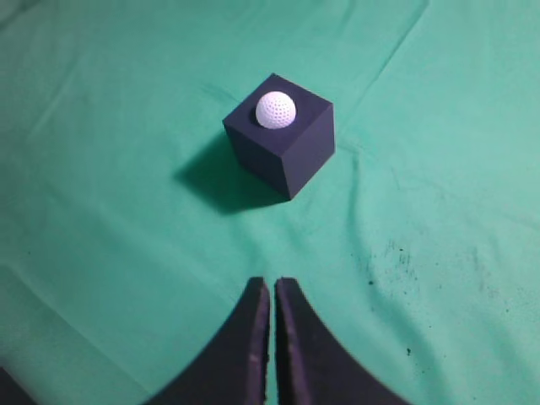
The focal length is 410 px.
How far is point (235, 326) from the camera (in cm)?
8.8
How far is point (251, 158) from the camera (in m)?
0.439
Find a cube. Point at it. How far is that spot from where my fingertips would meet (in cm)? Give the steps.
Where the fingertips would meet: at (267, 274), depth ≈ 12.1 cm
Cube: at (292, 148), depth ≈ 39.5 cm
Forward = object depth − fingertip depth = 39.5 − 12.1 = 27.4 cm
Right of the fingertips ≈ 2.1 cm
Down from the fingertips ≈ -6.3 cm
Total distance = √(forward² + right² + down²) = √(27.4² + 2.1² + (-6.3)²) = 28.2 cm
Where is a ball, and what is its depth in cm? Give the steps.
Position in the image: (276, 110)
Edge pixels: (256, 110), (295, 110)
Apparent size = 295 − 256 = 39 px
Real size ≈ 3.9 cm
Depth = focal length × real size ÷ apparent size = 410 × 3.9 ÷ 39 = 41.0 cm
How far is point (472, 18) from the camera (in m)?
0.556
